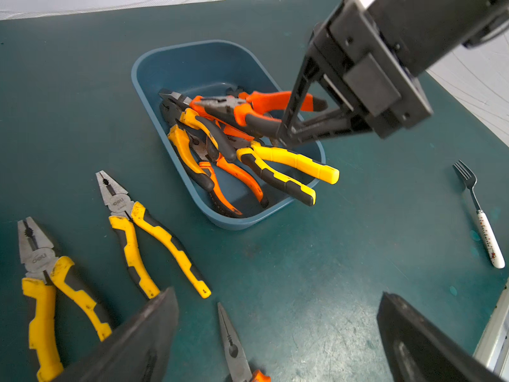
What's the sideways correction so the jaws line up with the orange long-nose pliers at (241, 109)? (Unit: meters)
0.035 m to the left to line up with the orange long-nose pliers at (241, 109).

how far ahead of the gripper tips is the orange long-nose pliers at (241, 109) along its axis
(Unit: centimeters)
Close to 14.8 cm.

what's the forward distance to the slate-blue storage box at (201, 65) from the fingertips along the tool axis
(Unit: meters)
0.263 m or so.

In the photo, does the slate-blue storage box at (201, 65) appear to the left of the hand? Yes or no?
Yes

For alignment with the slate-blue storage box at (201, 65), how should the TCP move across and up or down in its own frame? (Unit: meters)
The sideways and vertical offset from the gripper's axis to the slate-blue storage box at (201, 65) is 0.104 m to the left and 0.091 m up.

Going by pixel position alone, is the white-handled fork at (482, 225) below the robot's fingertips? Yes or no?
No.

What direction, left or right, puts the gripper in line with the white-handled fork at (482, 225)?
My answer: right.

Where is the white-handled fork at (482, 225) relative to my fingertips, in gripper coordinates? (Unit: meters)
Measured from the fingertips in gripper coordinates, the white-handled fork at (482, 225) lies 0.335 m to the right, 0.127 m down and 0.222 m forward.

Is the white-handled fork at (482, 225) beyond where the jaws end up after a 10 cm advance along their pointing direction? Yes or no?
Yes

